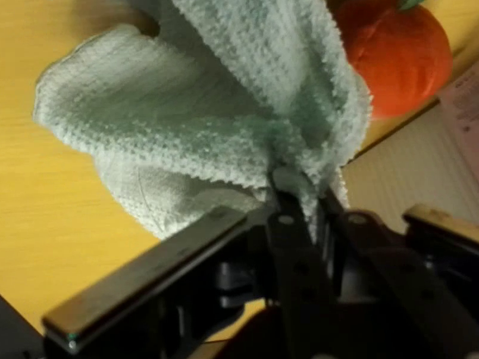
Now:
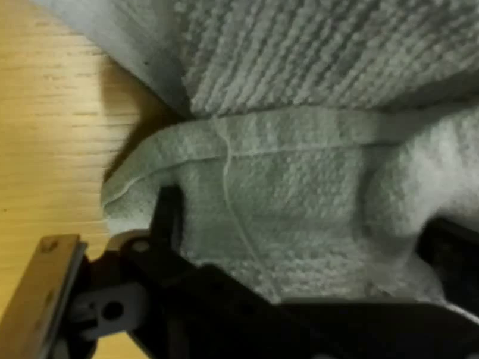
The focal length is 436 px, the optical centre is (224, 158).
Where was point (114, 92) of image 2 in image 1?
out of view
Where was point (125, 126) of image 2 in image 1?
out of view
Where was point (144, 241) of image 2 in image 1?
on the gripper
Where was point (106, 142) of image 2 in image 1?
out of view
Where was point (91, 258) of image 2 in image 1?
on the gripper
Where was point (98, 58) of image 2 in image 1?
out of view
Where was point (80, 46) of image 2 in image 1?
out of view
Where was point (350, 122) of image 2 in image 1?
out of view
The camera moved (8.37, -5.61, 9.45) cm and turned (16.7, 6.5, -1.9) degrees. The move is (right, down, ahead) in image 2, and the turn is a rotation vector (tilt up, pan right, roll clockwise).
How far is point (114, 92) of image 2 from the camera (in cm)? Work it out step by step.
Same point in image 1: out of view, so can't triangulate
Depth by eye: about 16.2 cm
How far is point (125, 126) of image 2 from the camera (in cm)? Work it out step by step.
Same point in image 1: out of view, so can't triangulate
Depth by eye: about 16.9 cm
